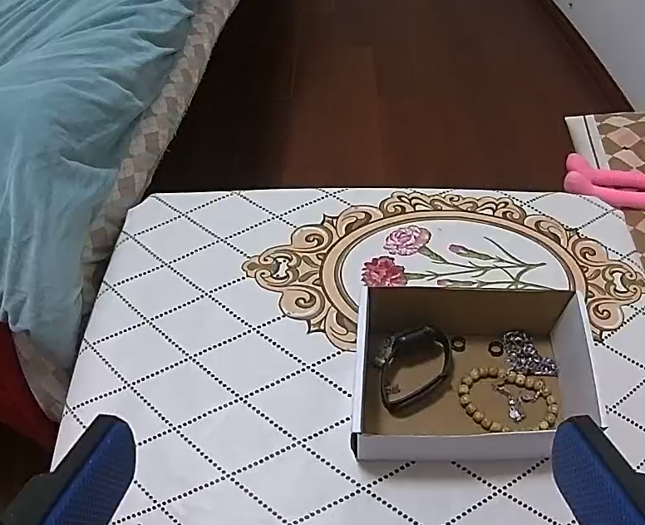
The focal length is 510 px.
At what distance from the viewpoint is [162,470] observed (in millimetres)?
375

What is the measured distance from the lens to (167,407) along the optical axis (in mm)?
409

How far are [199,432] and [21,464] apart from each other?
2.242 feet

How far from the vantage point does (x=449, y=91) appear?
4.584ft

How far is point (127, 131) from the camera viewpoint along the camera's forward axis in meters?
0.600

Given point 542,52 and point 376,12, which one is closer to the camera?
point 542,52

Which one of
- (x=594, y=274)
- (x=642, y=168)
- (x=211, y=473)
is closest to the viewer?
(x=211, y=473)

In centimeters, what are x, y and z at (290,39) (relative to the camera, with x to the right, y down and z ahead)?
(-11.4, -76.7, 164.1)

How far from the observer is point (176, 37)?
0.719 m

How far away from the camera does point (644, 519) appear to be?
66mm

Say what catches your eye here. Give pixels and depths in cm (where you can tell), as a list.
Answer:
- black watch band (414, 368)
- white open cardboard box (445, 446): 32.9 cm
- patterned table (254, 504): 35.6 cm
- silver chain (526, 352)
- wooden bead bracelet (505, 398)

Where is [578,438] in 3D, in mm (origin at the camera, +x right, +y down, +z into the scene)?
(53, 37, 93)

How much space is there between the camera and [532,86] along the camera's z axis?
1.410 meters

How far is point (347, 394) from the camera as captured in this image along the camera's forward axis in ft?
1.340

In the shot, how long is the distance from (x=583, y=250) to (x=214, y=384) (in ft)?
1.271

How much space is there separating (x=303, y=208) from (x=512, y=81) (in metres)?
1.194

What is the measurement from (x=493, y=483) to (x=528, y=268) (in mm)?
216

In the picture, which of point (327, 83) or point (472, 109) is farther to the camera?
point (327, 83)
